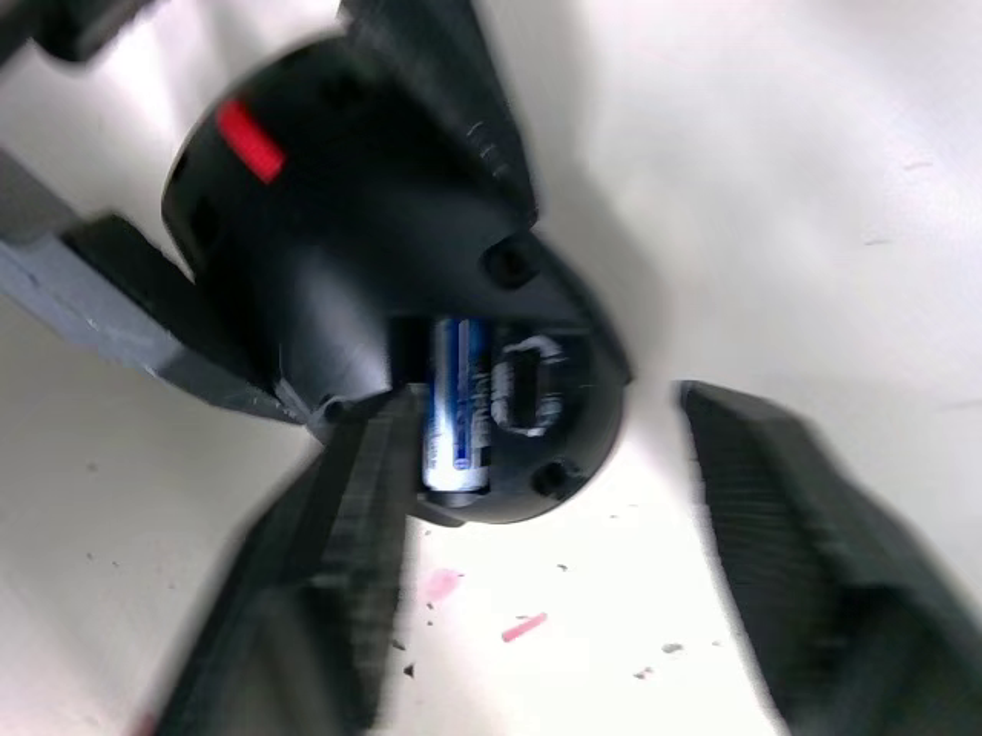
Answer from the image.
Relative to the camera, the battery seen at [453, 405] sits at a depth of 0.11 meters.
The true length of the battery seen at [453, 405], not its pixel size, is 0.04 meters.
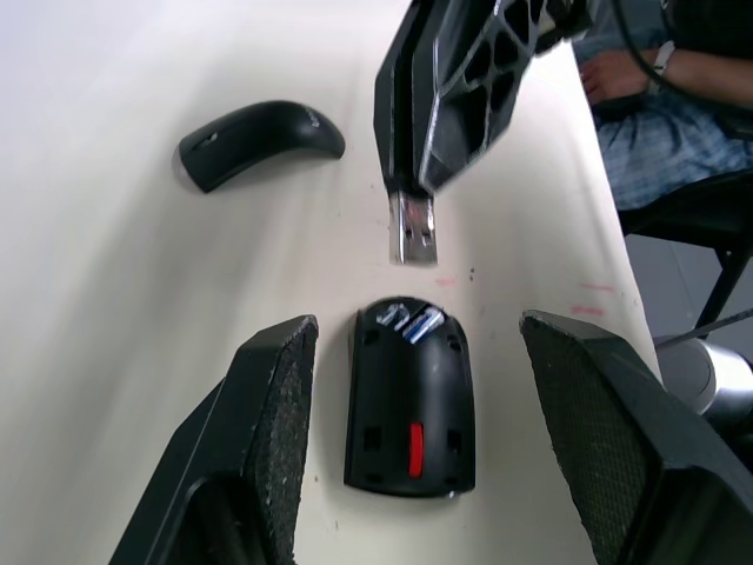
Relative to the camera, the battery seen at [421, 326] sits at a depth of 0.22 meters.
